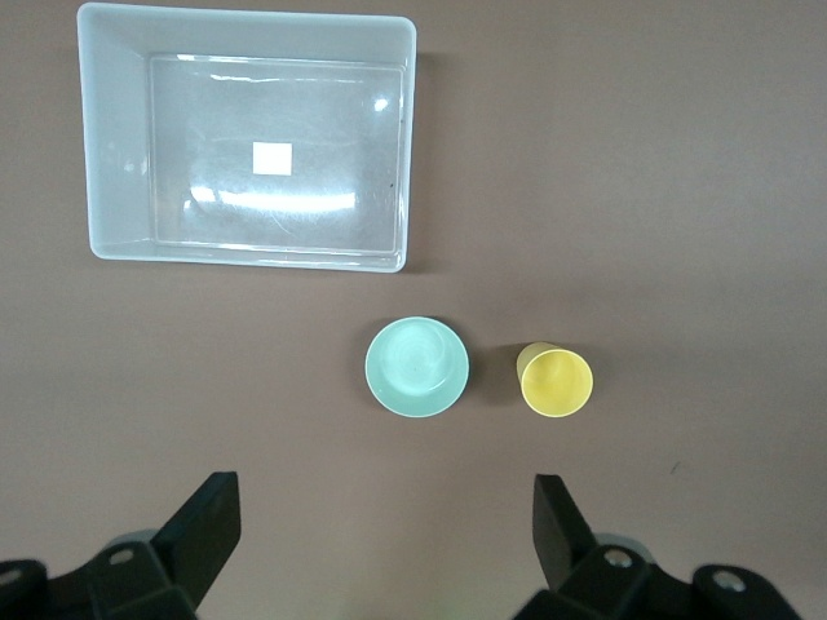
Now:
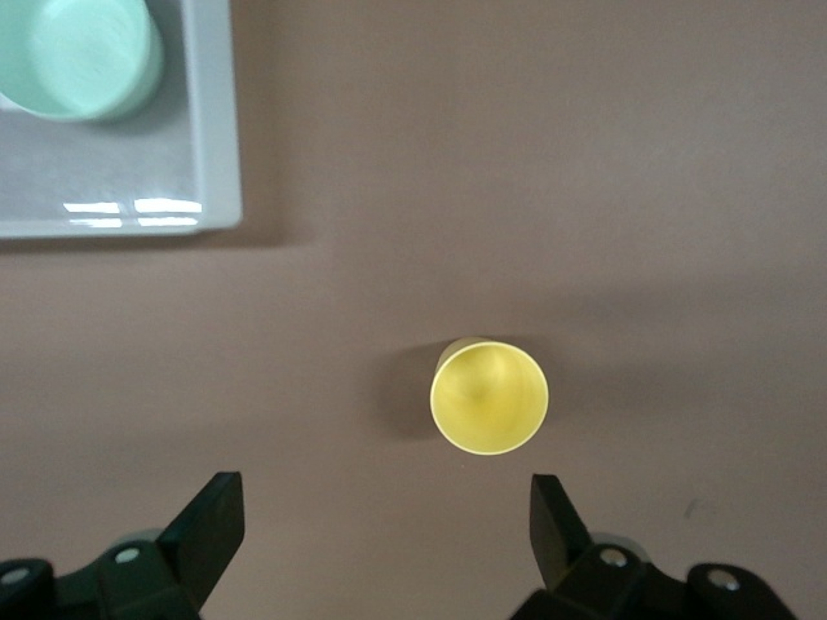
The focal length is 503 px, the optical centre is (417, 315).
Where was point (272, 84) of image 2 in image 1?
[432, 170]
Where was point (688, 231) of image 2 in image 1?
[693, 286]
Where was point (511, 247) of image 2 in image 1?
[575, 287]
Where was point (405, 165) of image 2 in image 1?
[512, 229]
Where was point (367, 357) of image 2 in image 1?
[474, 349]
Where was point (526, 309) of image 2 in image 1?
[580, 327]
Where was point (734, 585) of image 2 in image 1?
on the gripper
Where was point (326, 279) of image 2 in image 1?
[453, 297]
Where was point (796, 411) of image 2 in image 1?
[754, 410]
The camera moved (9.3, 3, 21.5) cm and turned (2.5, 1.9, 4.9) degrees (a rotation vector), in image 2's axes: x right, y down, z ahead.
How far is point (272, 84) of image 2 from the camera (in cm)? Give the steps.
Match in image 1: (432, 170)
Lens distortion: small
Without the rotation = (432, 170) rotated by (-2.5, -1.9, -4.9) degrees = (404, 193)
Disparity in x = 404 − 272 = 132 px
Pixels from centre = 404 − 417 = -13 px
Depth = (focal length × move right − pixels from centre × move ahead) ÷ disparity = (503 × 9.3 − (-13) × 21.5) ÷ 132 = (4677.9 − (-279.5)) ÷ 132 = 4957.4 ÷ 132 = 37.6 cm
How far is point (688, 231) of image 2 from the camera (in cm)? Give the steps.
Match in image 1: (693, 286)
Lens distortion: small
Without the rotation = (693, 286) rotated by (-2.5, -1.9, -4.9) degrees = (669, 286)
Disparity in y = 286 − 231 = 55 px
Pixels from centre = 286 − 315 = -29 px
Depth = (focal length × move down − pixels from centre × move ahead) ÷ disparity = (503 × 3 − (-29) × 21.5) ÷ 55 = (1509 − (-623.5)) ÷ 55 = 2132.5 ÷ 55 = 38.8 cm
